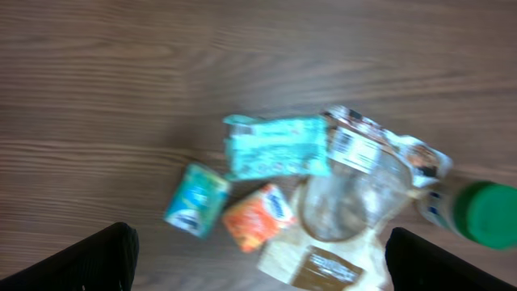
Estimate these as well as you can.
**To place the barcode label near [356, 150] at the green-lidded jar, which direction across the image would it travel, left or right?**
Right.

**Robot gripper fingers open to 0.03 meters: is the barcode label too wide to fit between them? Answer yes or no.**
Yes.

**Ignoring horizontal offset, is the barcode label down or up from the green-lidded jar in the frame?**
Up.

